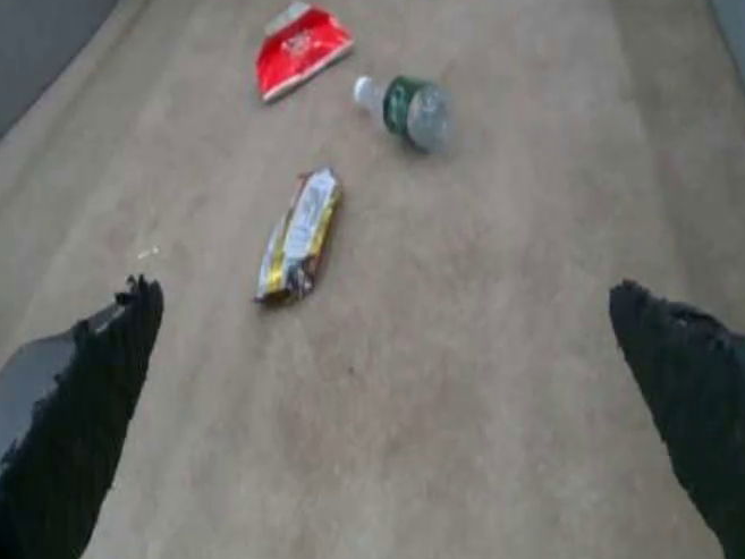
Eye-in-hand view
> Sanity check: how long is the packet at 301,49 really (meters)?
0.150 meters
> Give me a length estimate for the wrapper at 301,236. In meters, please.
0.160 meters
> In the actual world, the bottle at 406,107 is how far from the wrapper at 301,236 (meters)?
0.179 meters
